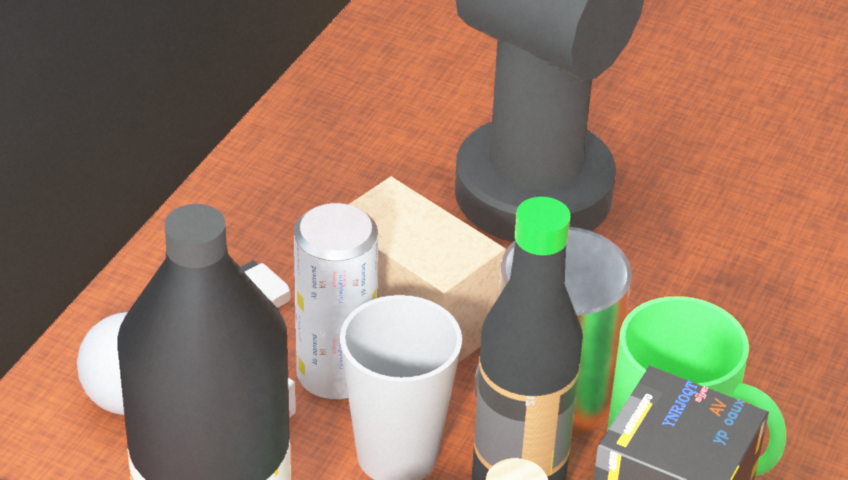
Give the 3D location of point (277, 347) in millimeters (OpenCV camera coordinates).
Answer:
(-75, 55, 997)

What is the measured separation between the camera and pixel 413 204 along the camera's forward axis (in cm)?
132.5

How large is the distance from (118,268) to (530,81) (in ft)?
1.05

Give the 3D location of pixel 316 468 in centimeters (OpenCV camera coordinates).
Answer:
(-6.9, 14.7, 125.1)

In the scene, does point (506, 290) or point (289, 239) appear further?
point (289, 239)

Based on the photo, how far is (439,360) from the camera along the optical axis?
1.23 metres

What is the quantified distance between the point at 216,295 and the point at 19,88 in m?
0.74

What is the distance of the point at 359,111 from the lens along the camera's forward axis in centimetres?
152.7

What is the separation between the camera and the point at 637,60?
1588 mm

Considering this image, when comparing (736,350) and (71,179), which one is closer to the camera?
(736,350)

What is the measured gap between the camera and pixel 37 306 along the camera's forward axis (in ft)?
5.90

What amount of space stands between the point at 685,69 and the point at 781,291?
264 millimetres

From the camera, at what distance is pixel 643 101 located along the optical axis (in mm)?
1548

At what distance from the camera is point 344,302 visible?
1232 mm

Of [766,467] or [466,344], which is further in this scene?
[466,344]

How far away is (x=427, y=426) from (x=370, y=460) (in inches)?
2.02

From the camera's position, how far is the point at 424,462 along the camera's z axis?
1234 mm
